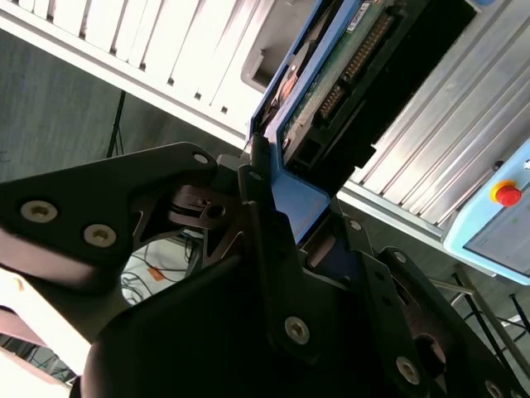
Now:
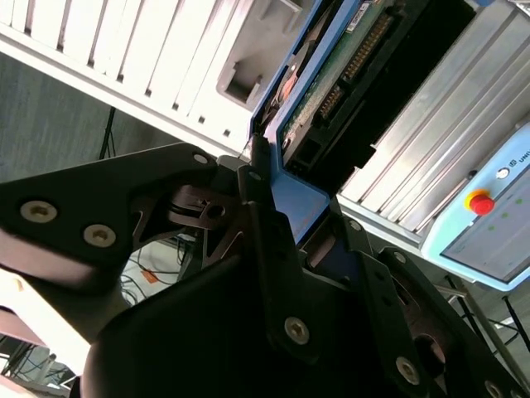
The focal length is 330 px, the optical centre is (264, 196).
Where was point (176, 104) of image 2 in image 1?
[199, 94]
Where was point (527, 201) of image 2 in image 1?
out of view
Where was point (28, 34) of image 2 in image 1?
[50, 21]
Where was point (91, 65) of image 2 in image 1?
[113, 53]
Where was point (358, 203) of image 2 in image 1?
[380, 195]
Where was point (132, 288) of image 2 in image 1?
[139, 286]
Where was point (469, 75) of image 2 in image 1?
[498, 63]
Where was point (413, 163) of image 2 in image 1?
[437, 154]
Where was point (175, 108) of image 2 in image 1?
[197, 97]
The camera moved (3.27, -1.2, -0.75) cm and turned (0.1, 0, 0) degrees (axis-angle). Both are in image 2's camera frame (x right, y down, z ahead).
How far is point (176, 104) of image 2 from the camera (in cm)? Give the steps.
In image 1: (199, 94)
Lens distortion: small
Without the rotation = (199, 94) rotated by (-0.1, 0, 0) degrees = (199, 95)
Parallax in x = 199 - 176 = 23 px
Pixels from centre = 199 - 264 = -65 px
Depth = (focal length * move right - pixels from centre * move ahead) / parallax = (330 * 3.27 - (-65) * (-0.75)) / 23 = (1079.1 - 48.75) / 23 = 1030.35 / 23 = 44.8 cm
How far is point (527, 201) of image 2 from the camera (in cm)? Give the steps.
In image 1: out of view, so can't triangulate
Depth by eye: about 48.6 cm
